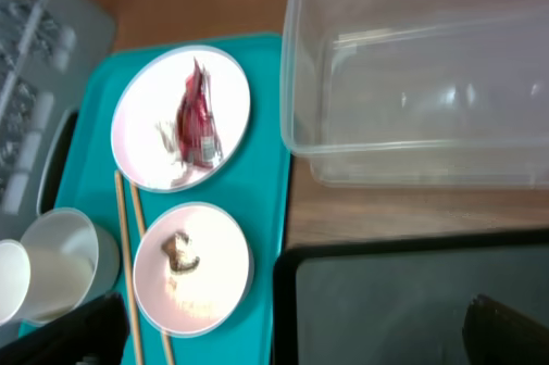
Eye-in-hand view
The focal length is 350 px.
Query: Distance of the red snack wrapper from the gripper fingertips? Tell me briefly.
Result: Close to 33.5 centimetres.
